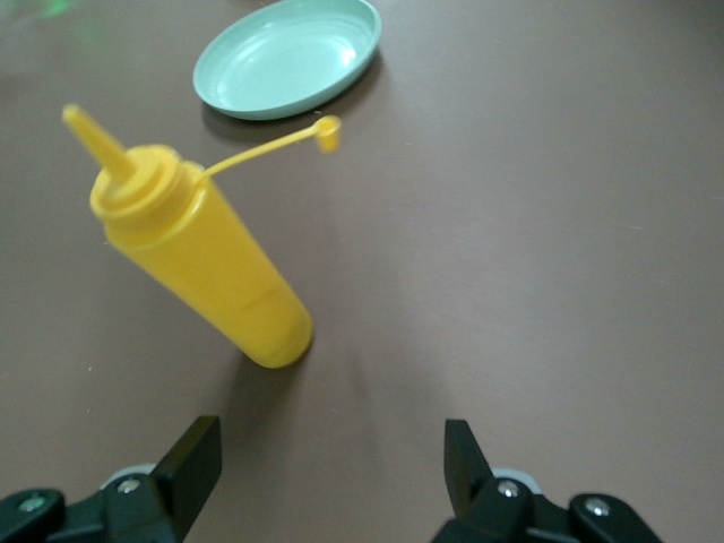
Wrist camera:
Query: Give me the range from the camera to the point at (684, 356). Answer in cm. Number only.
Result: 22.7
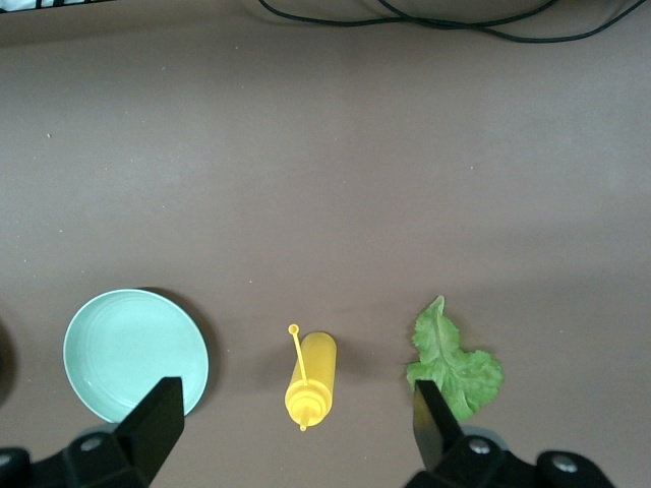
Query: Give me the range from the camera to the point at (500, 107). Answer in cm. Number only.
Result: 47.3
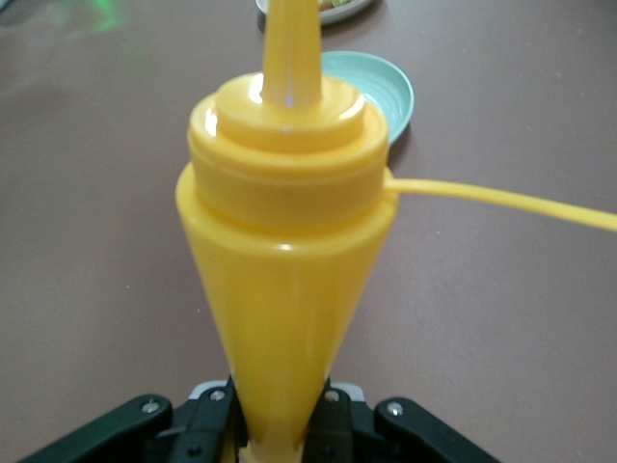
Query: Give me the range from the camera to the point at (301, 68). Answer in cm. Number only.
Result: 6.5
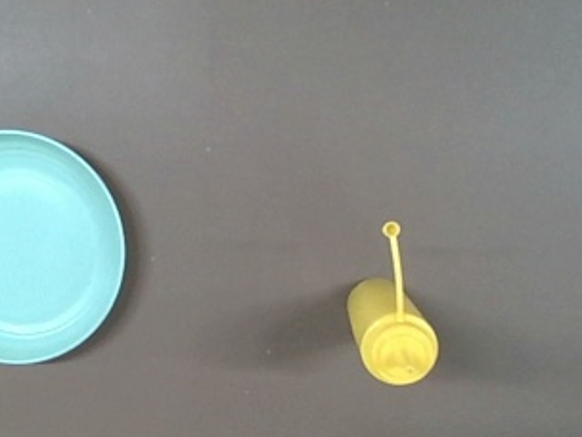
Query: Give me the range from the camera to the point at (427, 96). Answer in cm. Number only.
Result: 60.8
